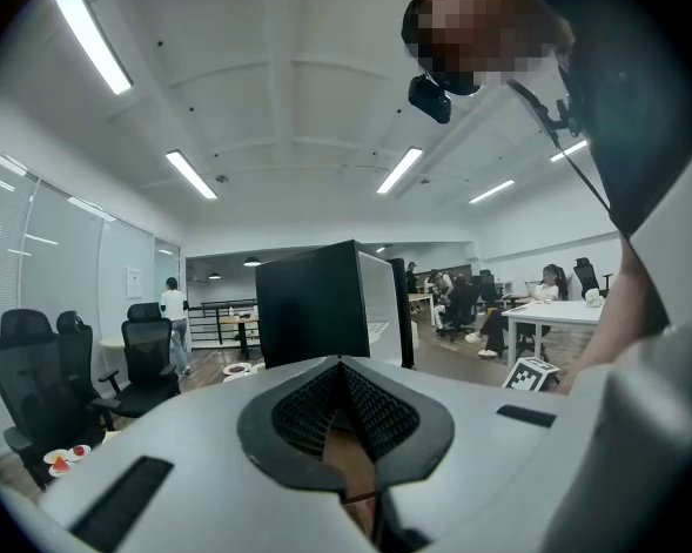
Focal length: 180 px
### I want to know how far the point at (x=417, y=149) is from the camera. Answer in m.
2.013 metres

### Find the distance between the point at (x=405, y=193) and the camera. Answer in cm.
425.0 centimetres

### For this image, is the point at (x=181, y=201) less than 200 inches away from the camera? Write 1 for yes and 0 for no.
1

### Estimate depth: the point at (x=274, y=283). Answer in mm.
482 millimetres

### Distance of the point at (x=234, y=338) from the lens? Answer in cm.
362.2 centimetres

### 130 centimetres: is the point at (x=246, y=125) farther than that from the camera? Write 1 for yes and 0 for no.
1

